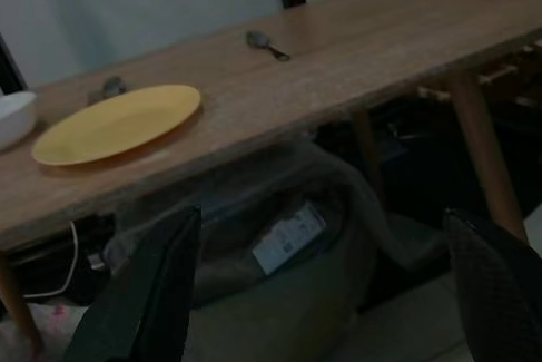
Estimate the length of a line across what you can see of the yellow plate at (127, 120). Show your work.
Physical size ≈ 21.5 cm
Edges: (34, 158), (199, 92)
Size in the image = √((199 - 34)² + (158 - 92)²) = 178 px
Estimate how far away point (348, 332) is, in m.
1.054
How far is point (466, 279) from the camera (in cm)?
9.7
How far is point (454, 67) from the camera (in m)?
0.565
